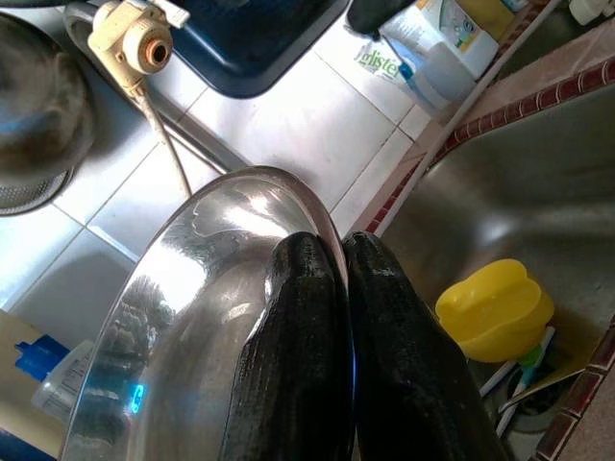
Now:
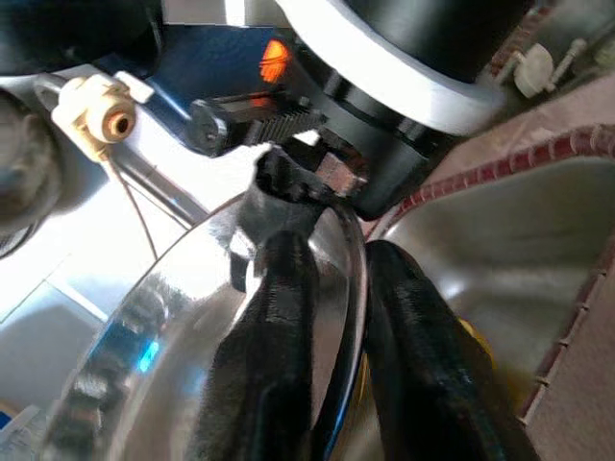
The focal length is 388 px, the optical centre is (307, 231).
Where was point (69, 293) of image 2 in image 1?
[109, 240]
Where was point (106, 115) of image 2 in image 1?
[142, 41]
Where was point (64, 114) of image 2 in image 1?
[100, 40]
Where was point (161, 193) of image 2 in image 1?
[194, 138]
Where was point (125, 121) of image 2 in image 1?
[161, 49]
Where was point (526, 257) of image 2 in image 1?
[581, 192]
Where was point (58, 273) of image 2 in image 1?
[96, 219]
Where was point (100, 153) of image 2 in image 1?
[136, 86]
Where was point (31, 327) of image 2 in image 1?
[74, 271]
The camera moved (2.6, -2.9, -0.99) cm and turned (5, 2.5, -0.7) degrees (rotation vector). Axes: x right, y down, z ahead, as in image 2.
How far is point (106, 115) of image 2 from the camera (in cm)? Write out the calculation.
In image 1: (142, 41)
Lens distortion: small
Corrected for the turn = (142, 41) rotated by (-5, -2.5, 0.7) degrees = (131, 76)
Disparity in y = 76 - 115 = -39 px
Pixels from centre = 76 - 231 = -155 px
Depth = (focal length * move down - pixels from centre * move ahead) / disparity = (388 * (-2.9) - (-155) * (-0.99)) / (-39) = (-1125.2 - 153.45) / (-39) = -1278.65 / (-39) = 32.8 cm
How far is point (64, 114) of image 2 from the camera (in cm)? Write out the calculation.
In image 1: (100, 40)
Lens distortion: small
Corrected for the turn = (100, 40) rotated by (-5, -2.5, 0.7) degrees = (88, 74)
Disparity in y = 74 - 114 = -40 px
Pixels from centre = 74 - 231 = -157 px
Depth = (focal length * move down - pixels from centre * move ahead) / disparity = (388 * (-2.9) - (-157) * (-0.99)) / (-40) = (-1125.2 - 155.43) / (-40) = -1280.63 / (-40) = 32.0 cm
